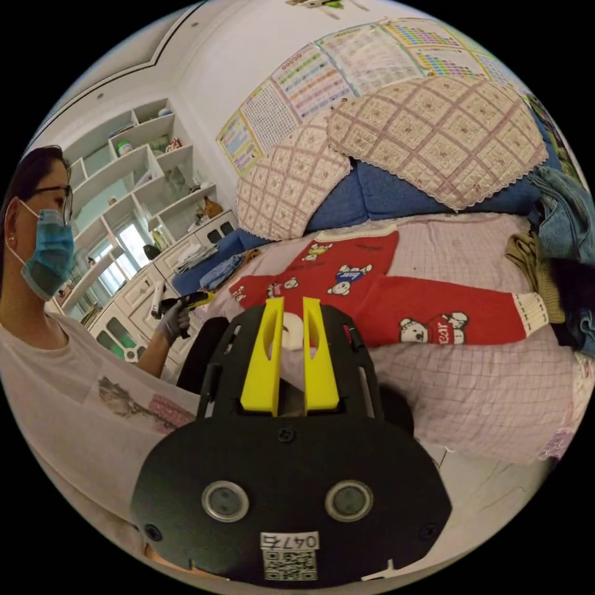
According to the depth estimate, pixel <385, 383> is 20cm from the camera.
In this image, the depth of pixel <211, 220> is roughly 129cm.
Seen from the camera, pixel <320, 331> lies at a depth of 9cm.
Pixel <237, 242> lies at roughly 116cm from the camera.
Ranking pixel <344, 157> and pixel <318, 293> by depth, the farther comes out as pixel <344, 157>.
